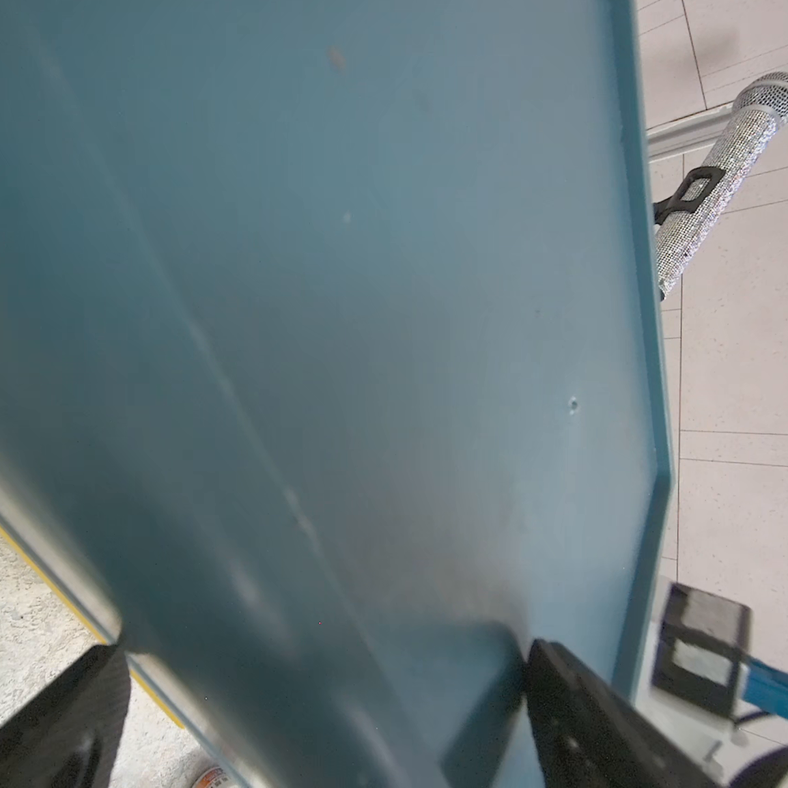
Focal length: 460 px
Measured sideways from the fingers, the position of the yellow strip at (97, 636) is 3.4 cm to the left.
